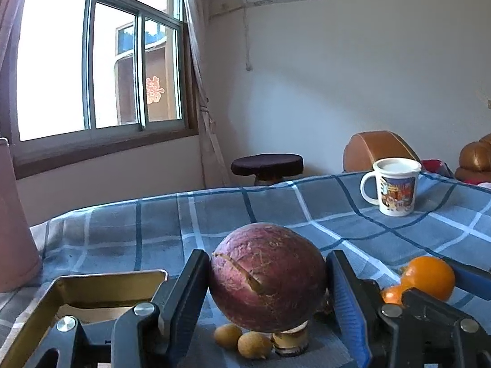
Suppose a life-size photo of the mug at (396, 175) is scaled to the real-world size of the round purple-brown fruit at (266, 272). Does it get enlarged? -> No.
Would the test x > width / 2 evaluate to true for the mug at (396, 175)? -> Yes.
Measuring how far the round purple-brown fruit at (266, 272) is from the mug at (396, 175), with the tape's end hooked on the round purple-brown fruit at (266, 272), which way does the tape run across the photo: right or left? -> Right.
Which wording, closer to or farther from, turns 'the round purple-brown fruit at (266, 272) is ___ the lens than the mug at (396, 175)' into a correct statement? -> Closer to.
Should the photographer's focus distance for the mug at (396, 175) be set farther or nearer compared with that for the round purple-brown fruit at (266, 272)? -> Farther.
